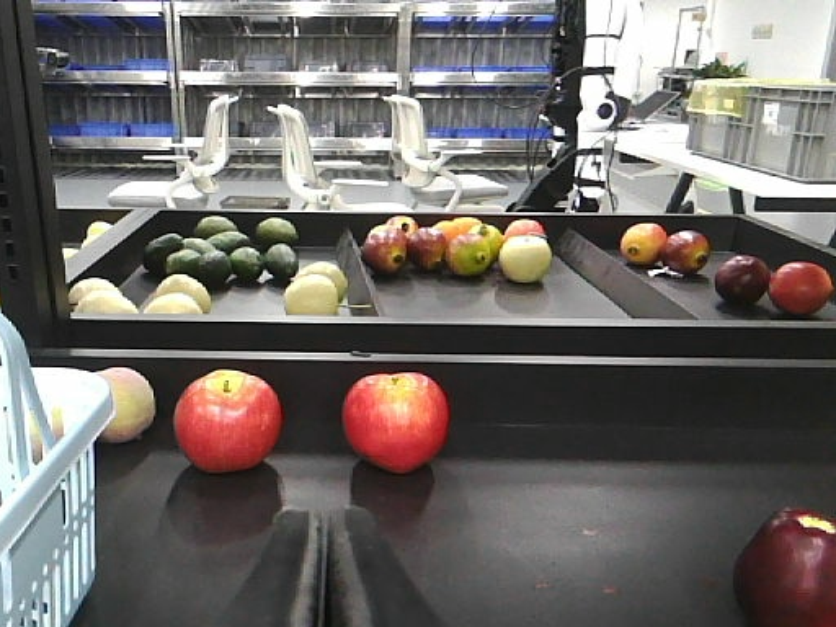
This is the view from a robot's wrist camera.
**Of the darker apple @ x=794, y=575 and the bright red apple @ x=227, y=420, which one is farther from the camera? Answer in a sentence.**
For the bright red apple @ x=227, y=420 versus the darker apple @ x=794, y=575, the deeper object is the bright red apple.

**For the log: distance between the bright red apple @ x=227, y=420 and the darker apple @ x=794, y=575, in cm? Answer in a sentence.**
From the bright red apple @ x=227, y=420 to the darker apple @ x=794, y=575 it is 42.9 cm.

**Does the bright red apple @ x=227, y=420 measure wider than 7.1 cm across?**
yes

